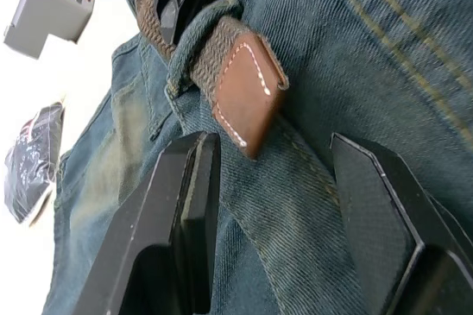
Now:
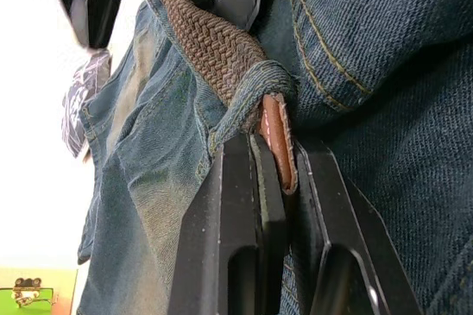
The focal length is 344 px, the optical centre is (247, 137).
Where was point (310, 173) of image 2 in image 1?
on the gripper
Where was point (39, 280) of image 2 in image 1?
out of view
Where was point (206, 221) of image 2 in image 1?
on the gripper
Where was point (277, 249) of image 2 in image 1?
on the gripper
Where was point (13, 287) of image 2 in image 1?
out of view
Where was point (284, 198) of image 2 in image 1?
on the gripper
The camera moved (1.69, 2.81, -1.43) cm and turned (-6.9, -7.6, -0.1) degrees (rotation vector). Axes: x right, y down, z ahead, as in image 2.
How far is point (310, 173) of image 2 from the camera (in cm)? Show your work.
Match in image 1: it moves with the camera, so can't triangulate
Depth by eye ≈ 7.0 cm
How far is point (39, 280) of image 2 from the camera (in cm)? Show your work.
Match in image 1: out of view, so can't triangulate
Depth by eye ≈ 42.7 cm
